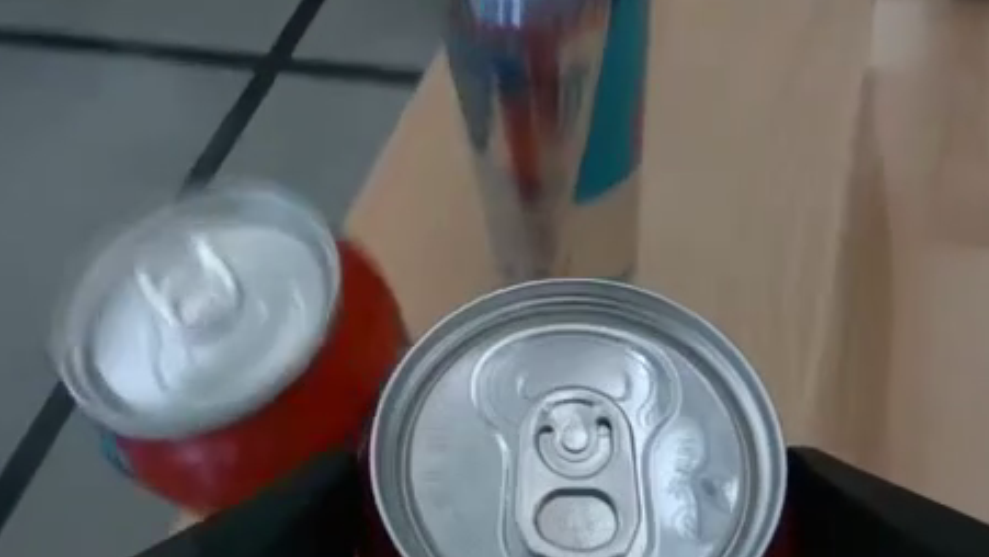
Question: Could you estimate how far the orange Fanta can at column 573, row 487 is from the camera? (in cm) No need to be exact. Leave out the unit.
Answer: 9

